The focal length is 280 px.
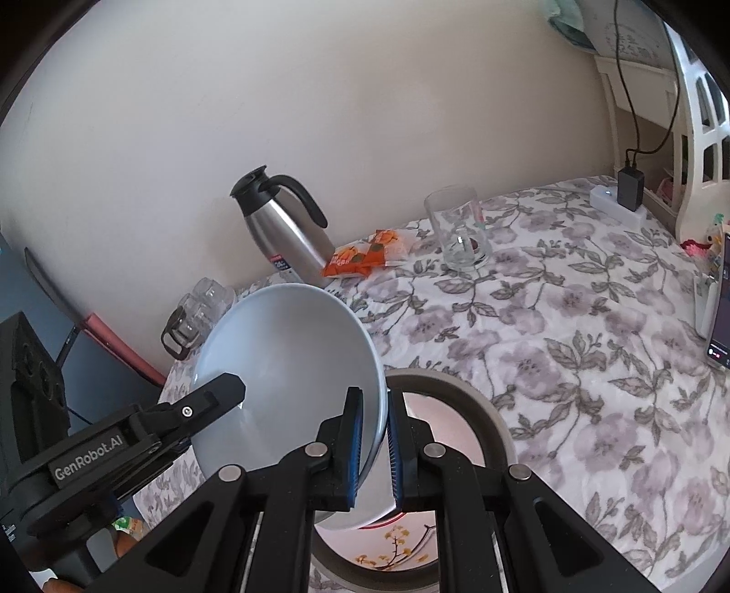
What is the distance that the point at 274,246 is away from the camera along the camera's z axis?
0.501 m

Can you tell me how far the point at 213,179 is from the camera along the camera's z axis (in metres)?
0.544

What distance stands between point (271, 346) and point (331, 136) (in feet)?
1.656

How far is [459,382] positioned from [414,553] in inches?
6.66

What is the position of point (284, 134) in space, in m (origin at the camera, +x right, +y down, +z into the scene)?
(-0.179, -0.391, 0.472)

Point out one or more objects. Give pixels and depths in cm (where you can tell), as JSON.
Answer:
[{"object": "power strip", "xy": [616, 205]}, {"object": "phone", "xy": [719, 319]}, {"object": "glass mug", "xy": [459, 228]}, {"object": "pale blue-grey bowl", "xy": [283, 361], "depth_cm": 15.4}, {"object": "wide grey-rimmed dish", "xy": [475, 406], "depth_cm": 23.4}]

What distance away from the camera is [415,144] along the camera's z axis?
0.475 metres

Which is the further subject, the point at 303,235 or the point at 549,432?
the point at 303,235

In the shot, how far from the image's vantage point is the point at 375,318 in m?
0.448

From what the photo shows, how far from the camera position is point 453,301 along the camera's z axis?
15.57 inches

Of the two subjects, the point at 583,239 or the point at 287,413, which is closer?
the point at 287,413

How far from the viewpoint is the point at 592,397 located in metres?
0.220

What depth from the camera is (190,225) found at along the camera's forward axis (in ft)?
2.100

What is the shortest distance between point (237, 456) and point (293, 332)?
0.255 feet

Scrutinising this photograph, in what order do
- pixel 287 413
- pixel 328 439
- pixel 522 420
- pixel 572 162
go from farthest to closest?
pixel 572 162, pixel 522 420, pixel 287 413, pixel 328 439

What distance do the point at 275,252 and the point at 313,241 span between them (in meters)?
0.077

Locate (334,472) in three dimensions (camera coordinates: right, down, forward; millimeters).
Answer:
(-10, 42, 70)

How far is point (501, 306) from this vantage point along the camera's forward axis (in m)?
0.351
